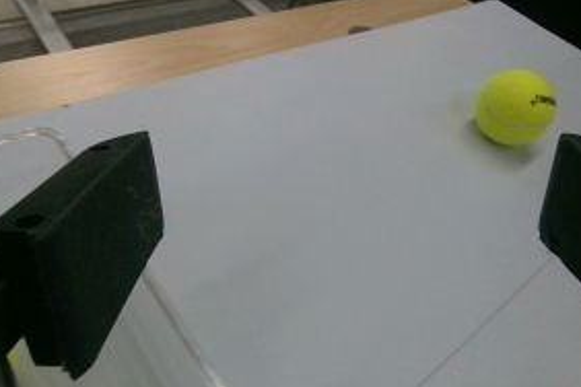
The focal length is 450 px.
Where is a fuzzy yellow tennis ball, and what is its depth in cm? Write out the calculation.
Location: (516, 106)
Edge pixels: (516, 68), (516, 145)
Size in the image = 145 - 68 = 77 px
Actual size ~ 6.4 cm
Depth = focal length * actual size / size in the image = 450 * 6.4 / 77 = 37.4 cm
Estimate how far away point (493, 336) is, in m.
0.270
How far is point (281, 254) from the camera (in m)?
0.276
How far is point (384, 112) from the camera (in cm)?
40.2
